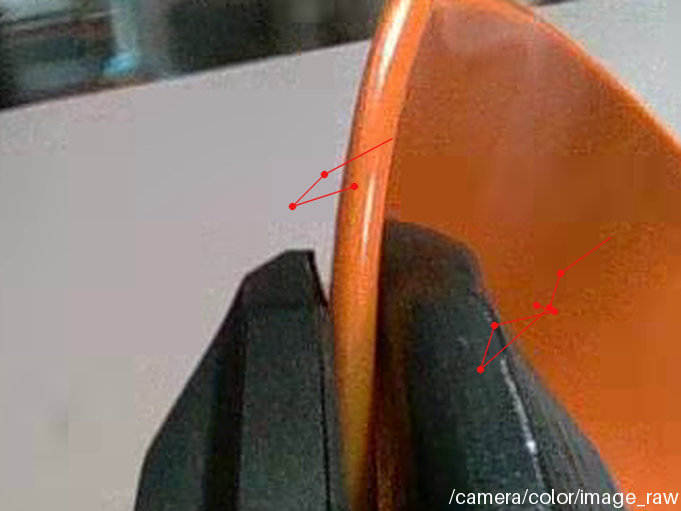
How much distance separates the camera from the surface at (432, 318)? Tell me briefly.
Estimated at 7.4 cm.

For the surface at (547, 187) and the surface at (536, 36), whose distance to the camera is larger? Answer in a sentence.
The surface at (547, 187) is the more distant one.

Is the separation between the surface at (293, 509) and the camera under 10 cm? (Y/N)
Y

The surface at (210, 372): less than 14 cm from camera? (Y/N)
Y

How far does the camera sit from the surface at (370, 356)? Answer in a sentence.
It's roughly 7.7 cm from the lens.

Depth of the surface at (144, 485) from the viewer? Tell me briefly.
Somewhere near 7.0 cm.

